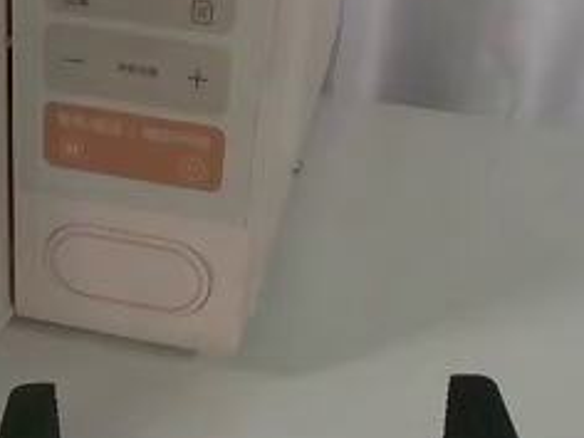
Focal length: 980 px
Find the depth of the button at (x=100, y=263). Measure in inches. ~12.9 inches
